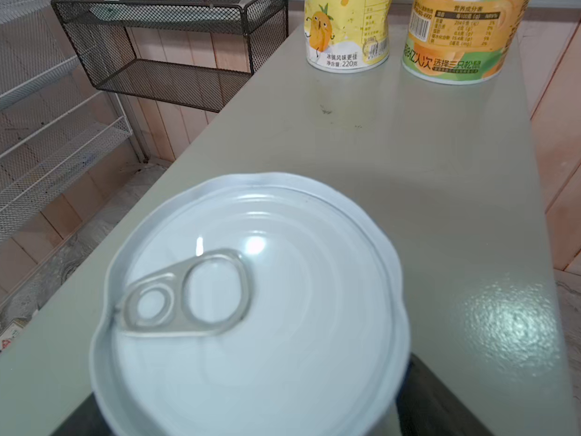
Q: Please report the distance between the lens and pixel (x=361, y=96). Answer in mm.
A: 242 millimeters
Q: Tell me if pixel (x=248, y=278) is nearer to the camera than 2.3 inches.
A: No
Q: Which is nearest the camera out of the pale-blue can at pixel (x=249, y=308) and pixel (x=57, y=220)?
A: The pale-blue can at pixel (x=249, y=308)
